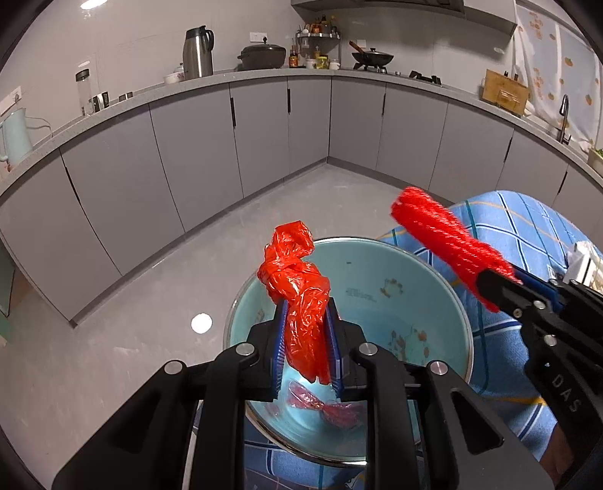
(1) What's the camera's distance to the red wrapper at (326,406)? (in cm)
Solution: 28.6 cm.
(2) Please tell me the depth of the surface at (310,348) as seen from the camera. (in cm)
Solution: 10.4 cm.
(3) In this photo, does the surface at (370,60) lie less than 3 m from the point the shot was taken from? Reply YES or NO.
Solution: YES.
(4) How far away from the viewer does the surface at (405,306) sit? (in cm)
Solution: 26.1 cm.
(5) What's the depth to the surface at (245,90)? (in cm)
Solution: 94.4 cm.
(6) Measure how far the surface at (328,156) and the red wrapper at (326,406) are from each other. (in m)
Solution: 1.783 m.
